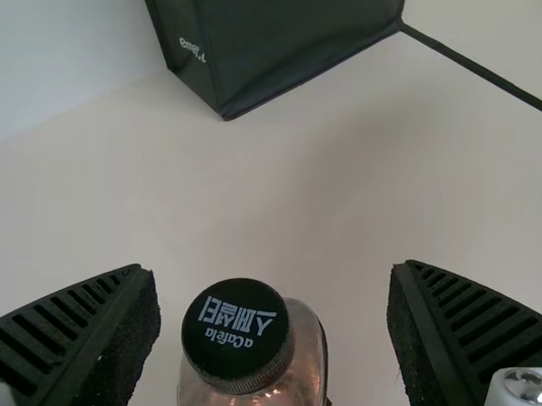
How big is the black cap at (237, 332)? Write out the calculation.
Physical span ≈ 4.0 cm
Edges: (237, 279), (237, 393)
Span in the image = 393 − 279 = 114 px
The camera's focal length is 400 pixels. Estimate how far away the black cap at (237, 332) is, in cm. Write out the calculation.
Depth = focal length × physical span / span in the image = 400 × 4.0 / 114 = 14.0 cm
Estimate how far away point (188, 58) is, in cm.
43.8
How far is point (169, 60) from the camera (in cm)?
48.1
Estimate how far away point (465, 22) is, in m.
0.54
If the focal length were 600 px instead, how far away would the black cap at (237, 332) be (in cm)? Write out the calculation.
Depth = focal length × physical span / span in the image = 600 × 4.0 / 114 = 21.1 cm
